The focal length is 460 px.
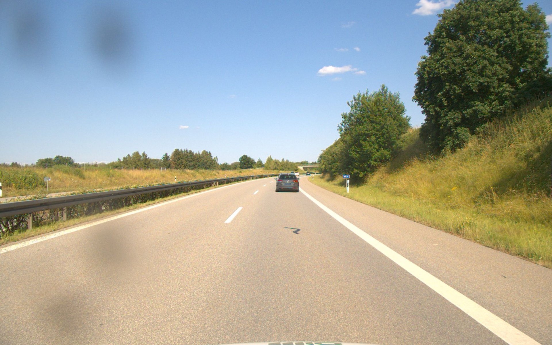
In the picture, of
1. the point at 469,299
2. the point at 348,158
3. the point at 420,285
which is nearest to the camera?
the point at 469,299

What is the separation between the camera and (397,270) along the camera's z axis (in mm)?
7263

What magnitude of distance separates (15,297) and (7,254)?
129 inches

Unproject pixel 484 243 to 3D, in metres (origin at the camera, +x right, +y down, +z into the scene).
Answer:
(4.45, 1.53, 10.12)

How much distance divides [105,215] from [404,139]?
37.7 meters

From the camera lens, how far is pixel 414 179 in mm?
29760

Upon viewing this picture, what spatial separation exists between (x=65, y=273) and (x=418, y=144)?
3585cm

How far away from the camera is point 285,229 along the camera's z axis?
481 inches

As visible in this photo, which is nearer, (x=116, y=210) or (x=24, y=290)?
(x=24, y=290)

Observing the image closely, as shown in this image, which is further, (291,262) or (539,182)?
(539,182)

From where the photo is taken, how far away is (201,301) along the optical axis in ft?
17.8

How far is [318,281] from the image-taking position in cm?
655

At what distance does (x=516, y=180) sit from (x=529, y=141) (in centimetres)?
400

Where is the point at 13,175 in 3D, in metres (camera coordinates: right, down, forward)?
(-24.10, 0.51, 41.94)

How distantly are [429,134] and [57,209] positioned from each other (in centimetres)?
2575

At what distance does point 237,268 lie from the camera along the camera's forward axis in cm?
734

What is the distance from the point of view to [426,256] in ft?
27.8

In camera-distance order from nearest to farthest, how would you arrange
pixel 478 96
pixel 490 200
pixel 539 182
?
pixel 539 182, pixel 490 200, pixel 478 96

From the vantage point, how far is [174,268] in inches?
286

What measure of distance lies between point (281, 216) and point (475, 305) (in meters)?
10.6

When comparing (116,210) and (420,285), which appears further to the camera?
(116,210)

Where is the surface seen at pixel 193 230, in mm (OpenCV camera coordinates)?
(-2229, 1478, 11850)

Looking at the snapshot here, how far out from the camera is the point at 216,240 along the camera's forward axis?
10.2 metres
